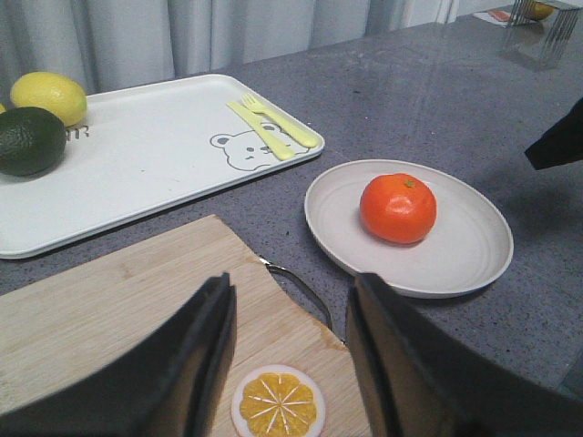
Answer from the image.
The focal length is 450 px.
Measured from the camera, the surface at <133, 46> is 66.1 centimetres away.
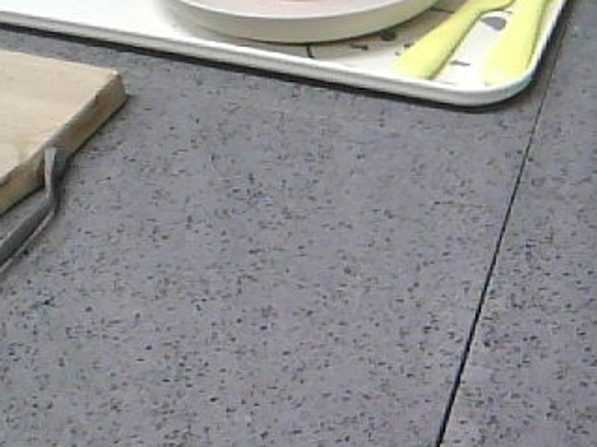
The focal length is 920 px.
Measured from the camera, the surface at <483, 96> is 45.5 centimetres away.
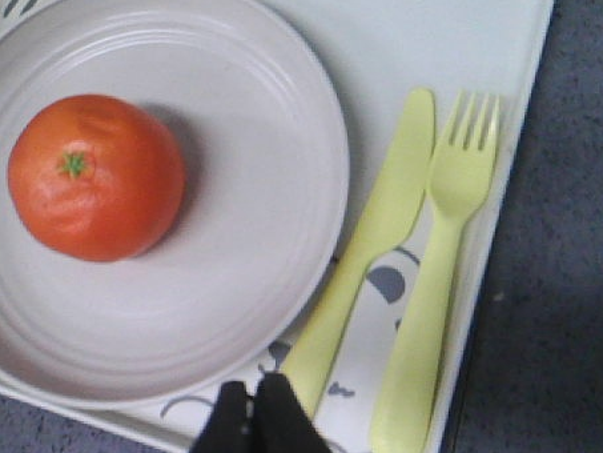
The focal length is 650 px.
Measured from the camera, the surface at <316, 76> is 30.7 centimetres away.
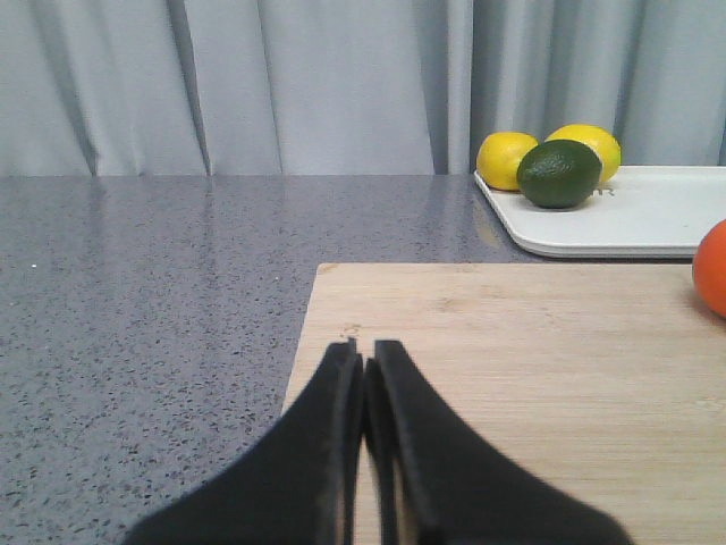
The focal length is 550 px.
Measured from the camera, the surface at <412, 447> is 7.5 centimetres away.
